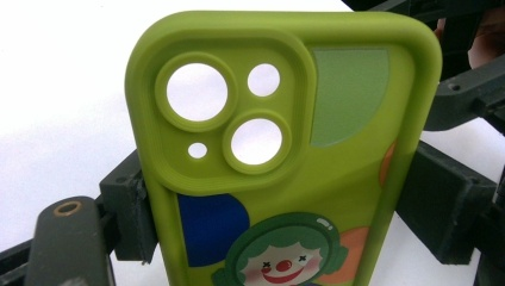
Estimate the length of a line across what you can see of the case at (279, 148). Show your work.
Actual size: about 7.0 cm
Opposite edges: (137, 148), (416, 148)
Apparent size = 416 - 137 = 279 px
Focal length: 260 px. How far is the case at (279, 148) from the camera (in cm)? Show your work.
Depth = focal length * actual size / apparent size = 260 * 7.0 / 279 = 6.5 cm
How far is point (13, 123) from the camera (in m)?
0.185
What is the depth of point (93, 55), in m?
0.236
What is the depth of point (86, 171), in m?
0.185
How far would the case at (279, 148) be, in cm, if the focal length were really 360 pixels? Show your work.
Depth = focal length * actual size / apparent size = 360 * 7.0 / 279 = 9.0 cm
